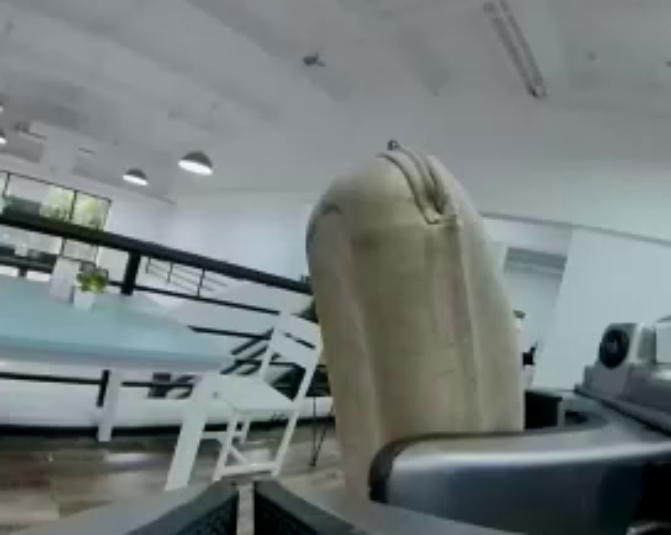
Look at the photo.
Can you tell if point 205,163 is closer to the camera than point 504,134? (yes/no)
No.
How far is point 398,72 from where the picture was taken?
13.4 ft.
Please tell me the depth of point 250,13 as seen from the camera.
11.4 ft.
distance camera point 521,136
11.9 ft.
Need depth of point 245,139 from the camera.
19.0 ft.
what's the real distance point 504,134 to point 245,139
12.5 ft.
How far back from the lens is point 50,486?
3.4 ft.
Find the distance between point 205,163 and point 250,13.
7.9 ft.
